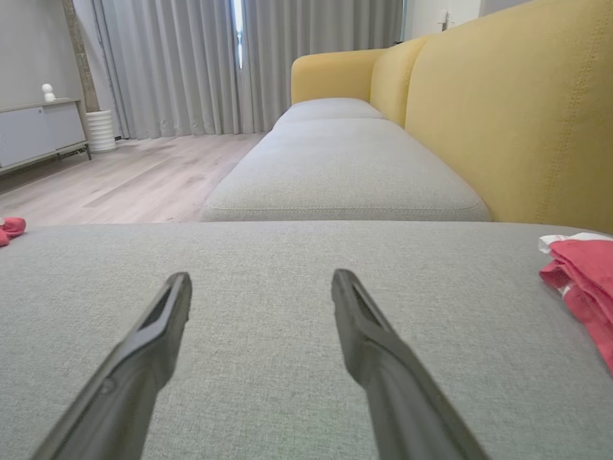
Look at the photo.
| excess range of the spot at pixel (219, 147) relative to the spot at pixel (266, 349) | 2850 mm |
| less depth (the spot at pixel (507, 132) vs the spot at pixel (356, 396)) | the spot at pixel (356, 396) |
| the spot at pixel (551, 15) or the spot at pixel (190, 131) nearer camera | the spot at pixel (551, 15) |
